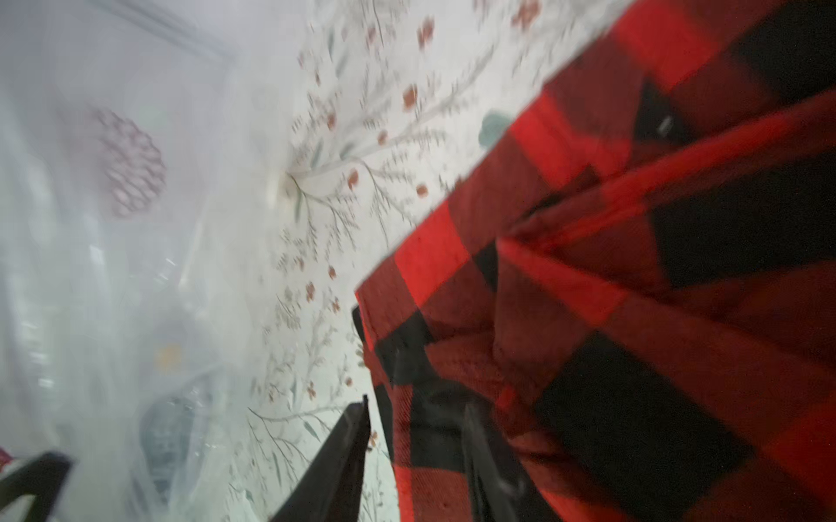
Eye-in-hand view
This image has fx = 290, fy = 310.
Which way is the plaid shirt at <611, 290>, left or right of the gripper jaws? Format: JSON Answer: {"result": "right"}
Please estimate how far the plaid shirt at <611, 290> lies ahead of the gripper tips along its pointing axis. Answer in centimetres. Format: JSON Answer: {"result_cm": 0.9}
